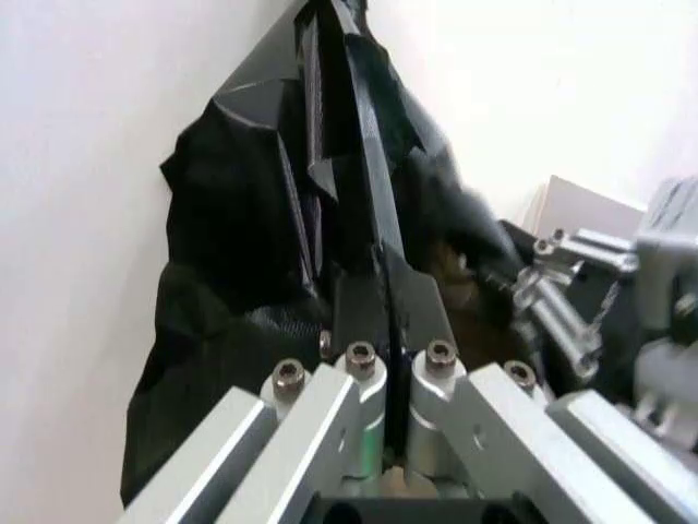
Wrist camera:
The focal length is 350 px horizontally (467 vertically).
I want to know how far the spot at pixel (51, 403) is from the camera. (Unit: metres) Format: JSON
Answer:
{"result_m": 0.321}
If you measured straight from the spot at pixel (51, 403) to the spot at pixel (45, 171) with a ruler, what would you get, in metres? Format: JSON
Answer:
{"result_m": 0.163}
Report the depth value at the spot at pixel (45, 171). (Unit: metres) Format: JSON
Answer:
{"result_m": 0.266}
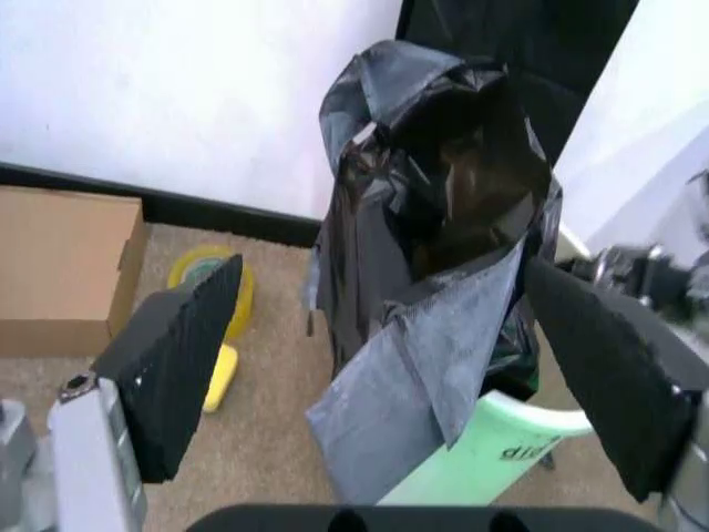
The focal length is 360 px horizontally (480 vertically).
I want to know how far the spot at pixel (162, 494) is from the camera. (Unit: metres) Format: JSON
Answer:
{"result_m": 0.414}
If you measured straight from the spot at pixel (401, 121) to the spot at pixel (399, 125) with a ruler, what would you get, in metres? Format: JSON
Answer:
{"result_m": 0.004}
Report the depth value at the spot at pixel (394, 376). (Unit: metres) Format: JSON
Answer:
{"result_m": 0.197}
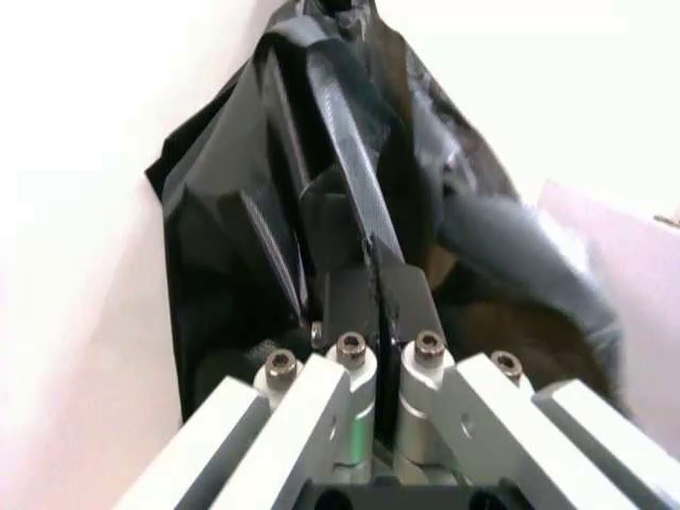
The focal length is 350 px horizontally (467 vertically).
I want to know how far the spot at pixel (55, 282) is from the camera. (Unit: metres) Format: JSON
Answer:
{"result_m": 0.273}
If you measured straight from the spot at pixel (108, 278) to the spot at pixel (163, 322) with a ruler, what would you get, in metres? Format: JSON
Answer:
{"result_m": 0.058}
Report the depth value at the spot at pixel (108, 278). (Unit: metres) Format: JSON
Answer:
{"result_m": 0.293}
